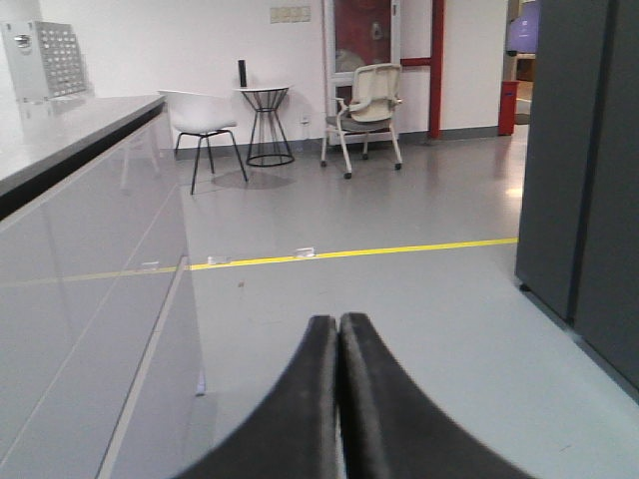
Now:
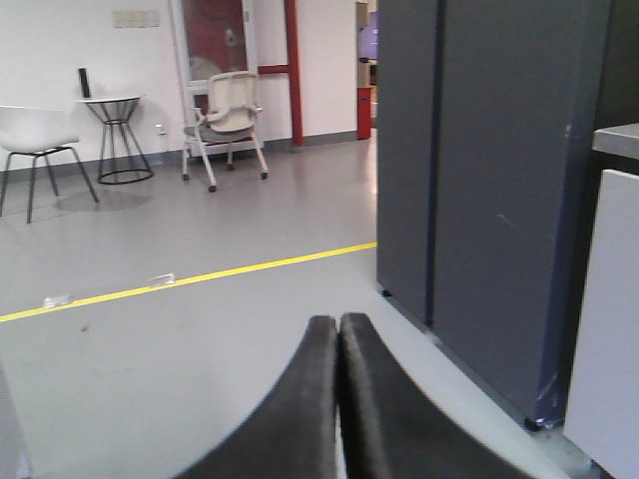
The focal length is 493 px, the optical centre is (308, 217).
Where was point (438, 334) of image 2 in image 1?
[580, 332]
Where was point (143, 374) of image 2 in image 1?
[291, 328]
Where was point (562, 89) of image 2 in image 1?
out of view
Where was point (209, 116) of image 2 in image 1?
[351, 106]
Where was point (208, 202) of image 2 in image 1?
[343, 187]
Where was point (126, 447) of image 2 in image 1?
hidden
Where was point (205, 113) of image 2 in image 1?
[347, 103]
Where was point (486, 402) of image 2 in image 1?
[625, 401]
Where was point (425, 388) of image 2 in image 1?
[560, 380]
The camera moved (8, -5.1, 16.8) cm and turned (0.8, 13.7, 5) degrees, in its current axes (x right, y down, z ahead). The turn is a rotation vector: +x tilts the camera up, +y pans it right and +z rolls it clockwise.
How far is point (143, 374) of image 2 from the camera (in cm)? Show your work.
In image 1: (291, 328)
Lens distortion: small
Without the rotation = (291, 328) rotated by (-0.8, -13.7, -5) degrees = (180, 346)
Disparity in x = 180 - 143 = 37 px
Pixels from centre = 180 - 308 = -128 px
Depth = (focal length × move right - pixels from centre × move ahead) / disparity = (493 × 8 - (-128) × 16.8) / 37 = (3944 - (-2150.4)) / 37 = 6094.4 / 37 = 164.7 cm
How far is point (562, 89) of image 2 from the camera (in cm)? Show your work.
In image 1: out of view, so can't triangulate
Depth ≈ 105.4 cm
